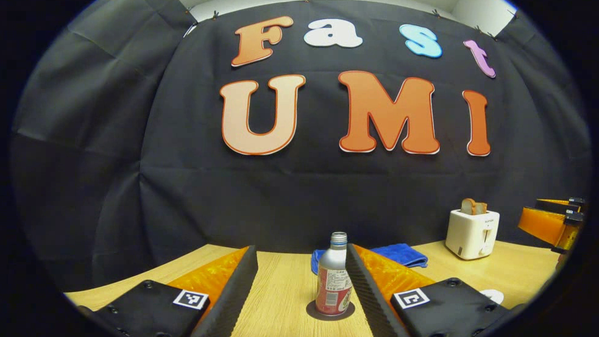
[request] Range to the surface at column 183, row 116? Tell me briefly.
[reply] Roughly 618 mm from the viewpoint.
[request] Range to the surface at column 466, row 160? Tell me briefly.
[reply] Roughly 502 mm from the viewpoint.
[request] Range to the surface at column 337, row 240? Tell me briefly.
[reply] Roughly 268 mm from the viewpoint.
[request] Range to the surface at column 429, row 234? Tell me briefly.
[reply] Roughly 556 mm from the viewpoint.
